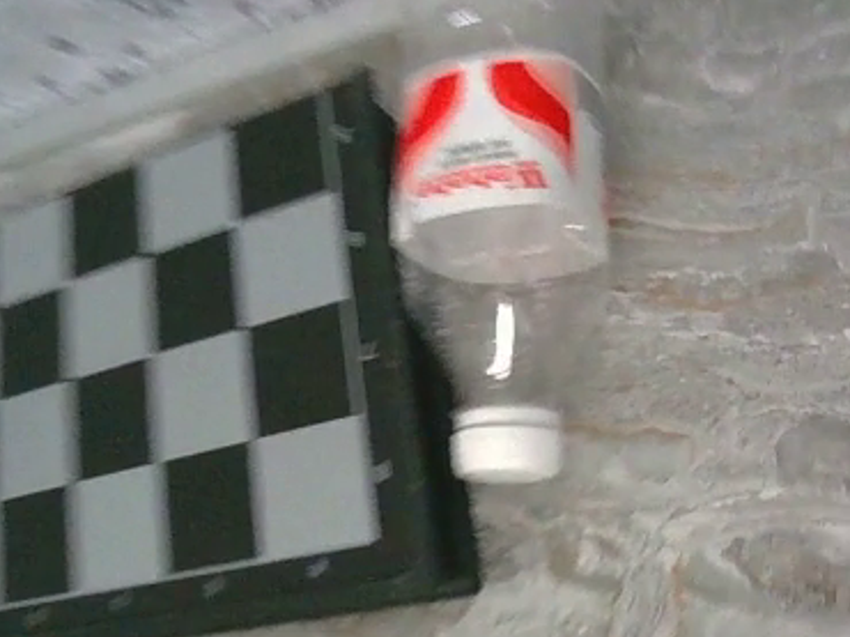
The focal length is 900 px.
**Question:** True or false: the white cap seen at (x=501, y=442) is not larger than the black-and-white checkerboard seen at (x=129, y=412) in real life?
**Answer:** true

**Question:** Is the horizontal gap from the black-and-white checkerboard seen at (x=129, y=412) to the left edge bigger than half the image width?
**Answer:** no

